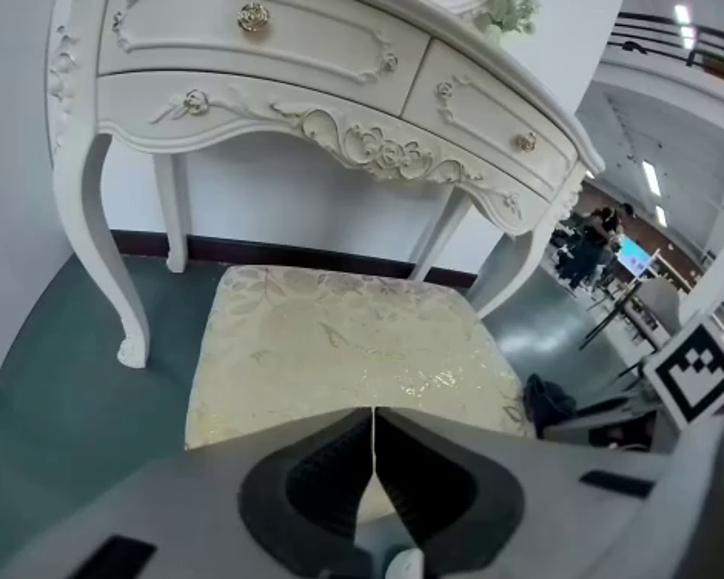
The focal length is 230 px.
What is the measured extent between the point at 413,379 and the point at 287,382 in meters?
0.106

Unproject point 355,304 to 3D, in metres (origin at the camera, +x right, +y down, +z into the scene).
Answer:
(-0.007, 0.015, 0.242)

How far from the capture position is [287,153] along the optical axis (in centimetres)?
62.4

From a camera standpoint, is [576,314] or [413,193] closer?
[413,193]

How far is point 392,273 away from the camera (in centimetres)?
104.5

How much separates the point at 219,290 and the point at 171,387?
48.1cm

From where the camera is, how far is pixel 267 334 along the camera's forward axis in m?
0.180

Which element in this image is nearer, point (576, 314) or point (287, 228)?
point (287, 228)

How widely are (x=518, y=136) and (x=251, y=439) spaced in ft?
1.561

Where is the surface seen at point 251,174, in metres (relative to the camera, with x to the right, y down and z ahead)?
(-0.342, -0.355, 0.639)

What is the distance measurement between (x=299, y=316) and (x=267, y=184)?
63.7 cm

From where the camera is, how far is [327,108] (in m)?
0.240

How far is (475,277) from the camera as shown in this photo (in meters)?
1.206

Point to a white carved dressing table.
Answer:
(259, 51)

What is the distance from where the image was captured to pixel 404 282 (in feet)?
1.009

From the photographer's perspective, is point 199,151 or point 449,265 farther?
point 449,265

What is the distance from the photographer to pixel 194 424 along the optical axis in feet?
0.385

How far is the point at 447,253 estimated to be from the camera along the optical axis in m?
1.044
